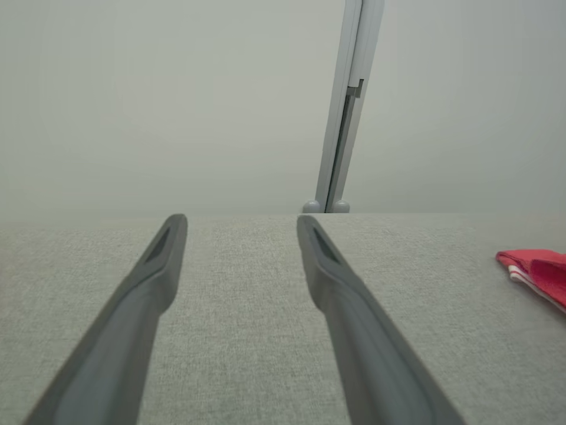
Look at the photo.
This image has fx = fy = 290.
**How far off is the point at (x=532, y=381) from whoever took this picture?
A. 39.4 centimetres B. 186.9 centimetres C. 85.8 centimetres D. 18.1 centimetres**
D

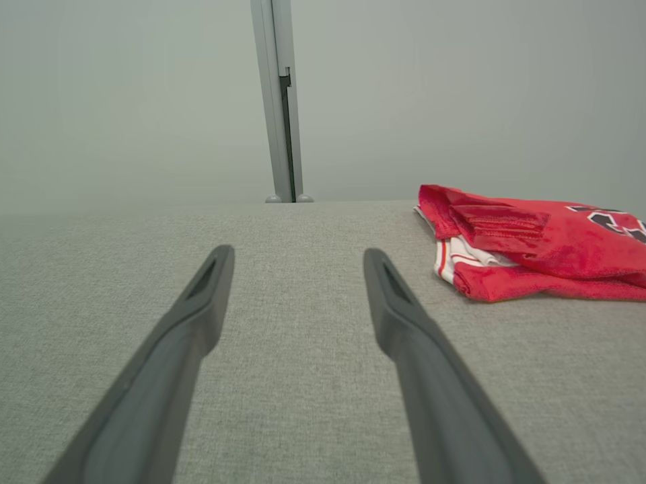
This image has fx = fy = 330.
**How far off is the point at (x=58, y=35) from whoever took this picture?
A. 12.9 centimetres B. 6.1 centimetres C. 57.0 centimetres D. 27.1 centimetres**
C

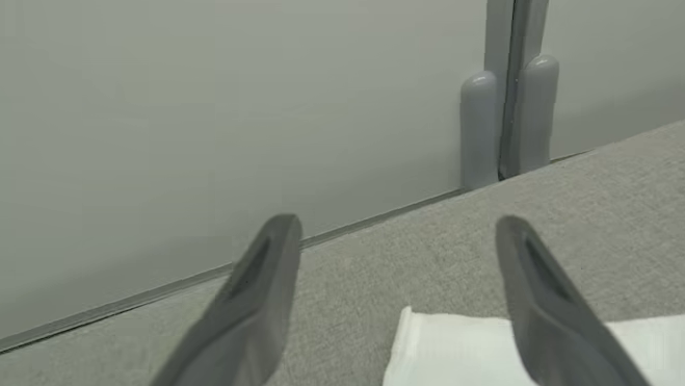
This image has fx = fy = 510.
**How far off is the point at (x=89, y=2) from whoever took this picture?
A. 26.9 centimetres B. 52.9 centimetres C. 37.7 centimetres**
C

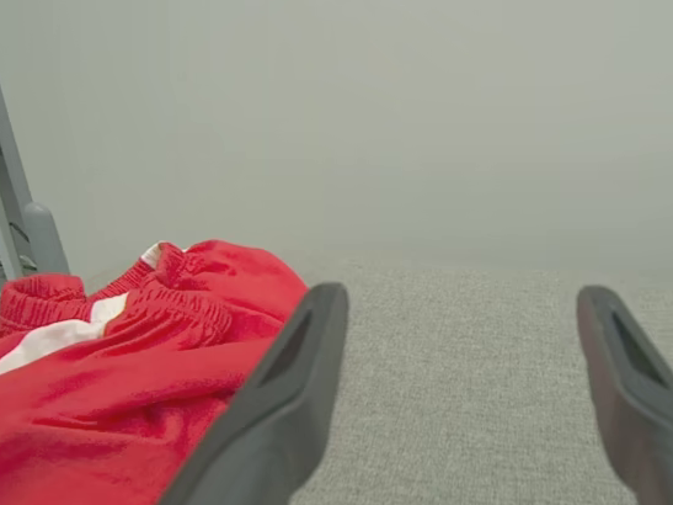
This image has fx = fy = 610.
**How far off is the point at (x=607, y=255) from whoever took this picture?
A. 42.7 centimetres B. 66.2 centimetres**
B

